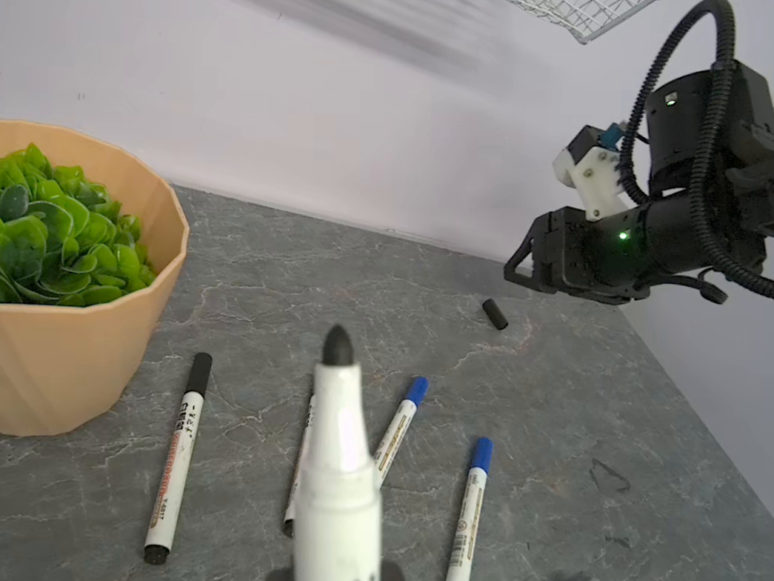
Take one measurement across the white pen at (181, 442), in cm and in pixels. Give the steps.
True span ≈ 13.7 cm
Edge pixels: (154, 564), (201, 352)
Apparent span = √((201 − 154)² + (564 − 352)²) = 217 px
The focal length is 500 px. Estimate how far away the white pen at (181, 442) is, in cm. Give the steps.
Depth = focal length × true span / apparent span = 500 × 13.7 / 217 = 31.6 cm
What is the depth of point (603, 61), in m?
0.548
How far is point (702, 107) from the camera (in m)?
0.345
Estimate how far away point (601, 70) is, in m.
0.555
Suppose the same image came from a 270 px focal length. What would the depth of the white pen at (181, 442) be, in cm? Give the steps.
Depth = focal length × true span / apparent span = 270 × 13.7 / 217 = 17.0 cm
